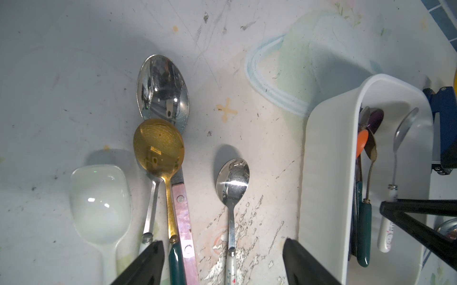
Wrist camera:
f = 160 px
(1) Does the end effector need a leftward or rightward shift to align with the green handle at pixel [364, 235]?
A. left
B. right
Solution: B.
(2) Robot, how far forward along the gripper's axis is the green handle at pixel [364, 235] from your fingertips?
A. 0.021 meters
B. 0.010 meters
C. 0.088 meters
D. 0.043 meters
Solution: C.
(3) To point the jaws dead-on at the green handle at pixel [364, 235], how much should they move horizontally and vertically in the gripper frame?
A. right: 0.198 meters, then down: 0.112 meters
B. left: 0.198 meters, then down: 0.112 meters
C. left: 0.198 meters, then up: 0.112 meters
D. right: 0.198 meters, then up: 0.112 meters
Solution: A.
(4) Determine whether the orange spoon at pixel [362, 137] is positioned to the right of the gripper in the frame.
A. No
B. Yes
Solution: B.
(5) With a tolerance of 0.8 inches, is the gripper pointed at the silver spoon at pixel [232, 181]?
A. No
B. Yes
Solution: B.
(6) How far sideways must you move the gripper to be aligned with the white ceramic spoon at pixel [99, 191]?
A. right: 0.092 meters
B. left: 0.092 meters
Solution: B.
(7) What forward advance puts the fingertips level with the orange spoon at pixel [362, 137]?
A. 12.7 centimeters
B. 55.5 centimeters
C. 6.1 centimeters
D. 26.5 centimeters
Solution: A.
